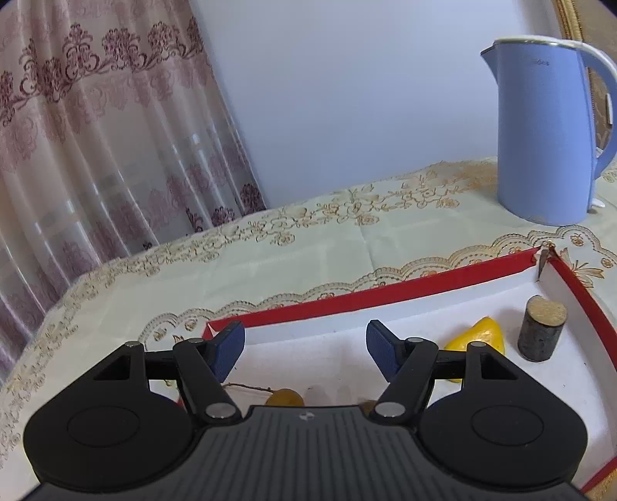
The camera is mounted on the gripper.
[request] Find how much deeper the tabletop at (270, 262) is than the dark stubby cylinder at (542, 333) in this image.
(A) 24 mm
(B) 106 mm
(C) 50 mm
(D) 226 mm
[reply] D
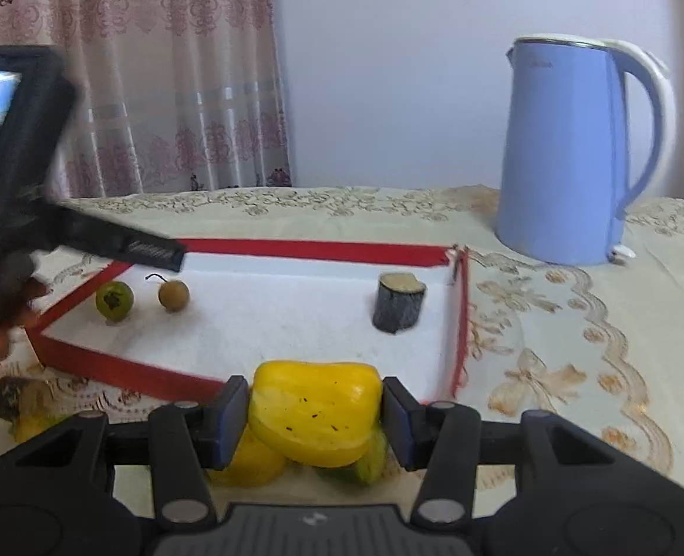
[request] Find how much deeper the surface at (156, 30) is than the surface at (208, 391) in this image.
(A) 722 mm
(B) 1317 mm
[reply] A
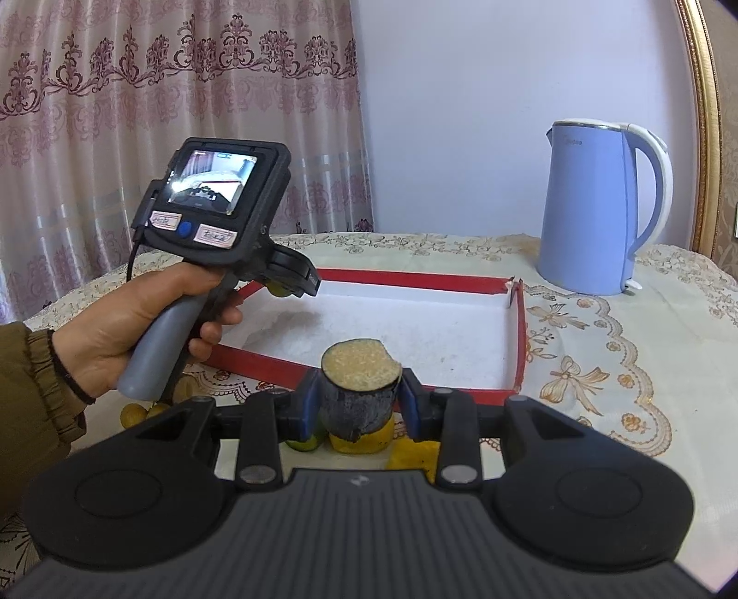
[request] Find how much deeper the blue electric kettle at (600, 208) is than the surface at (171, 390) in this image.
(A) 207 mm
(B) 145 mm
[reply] B
